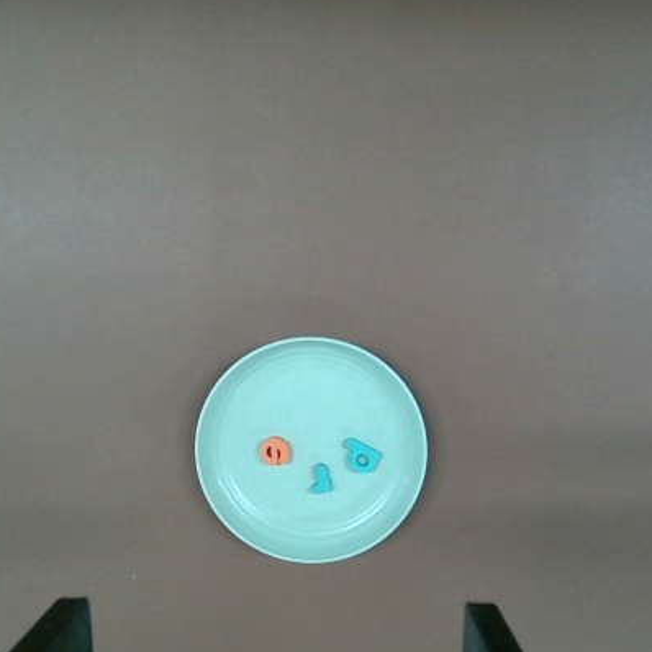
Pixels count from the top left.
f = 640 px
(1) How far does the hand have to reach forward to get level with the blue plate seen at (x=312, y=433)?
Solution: 39.6 centimetres
